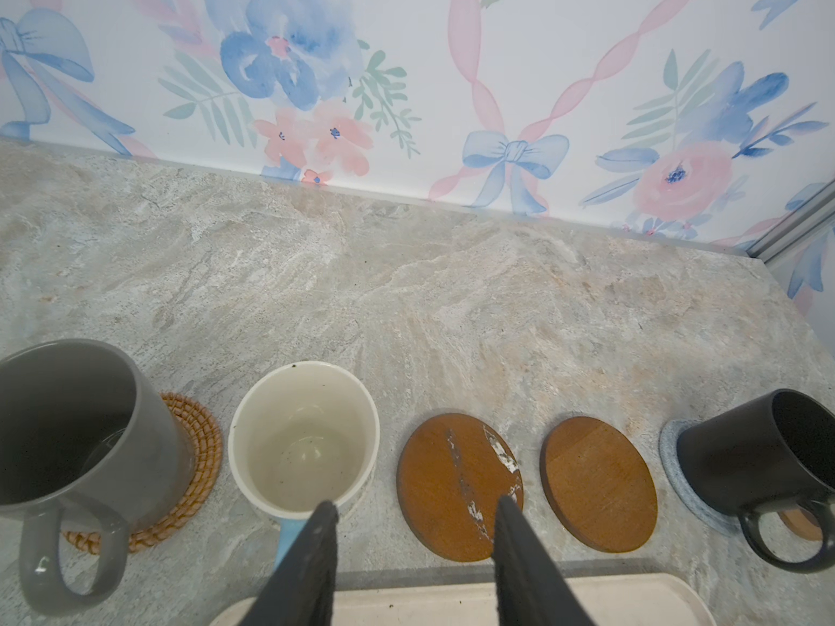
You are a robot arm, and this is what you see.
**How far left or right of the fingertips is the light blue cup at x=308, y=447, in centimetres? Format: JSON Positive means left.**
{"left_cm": 8.0}

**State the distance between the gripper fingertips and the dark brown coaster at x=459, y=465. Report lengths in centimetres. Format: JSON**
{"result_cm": 23.4}

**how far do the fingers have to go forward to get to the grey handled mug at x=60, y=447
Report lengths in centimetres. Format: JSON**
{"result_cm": 11.4}

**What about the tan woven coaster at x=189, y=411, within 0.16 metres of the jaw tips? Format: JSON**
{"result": false}

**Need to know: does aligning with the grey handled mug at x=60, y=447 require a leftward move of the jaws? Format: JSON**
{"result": true}

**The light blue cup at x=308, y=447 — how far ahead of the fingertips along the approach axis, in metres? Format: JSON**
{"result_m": 0.157}

